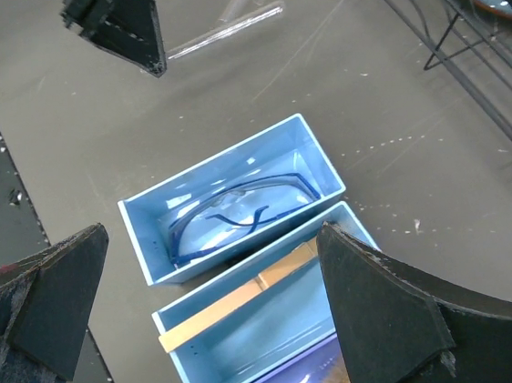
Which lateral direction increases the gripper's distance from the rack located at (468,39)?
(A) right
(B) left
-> (B) left
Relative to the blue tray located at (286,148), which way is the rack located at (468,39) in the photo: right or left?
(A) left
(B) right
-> (B) right
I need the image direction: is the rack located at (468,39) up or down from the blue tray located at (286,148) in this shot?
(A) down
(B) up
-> (B) up
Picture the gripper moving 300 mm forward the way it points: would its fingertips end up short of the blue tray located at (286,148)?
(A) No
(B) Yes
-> (A) No
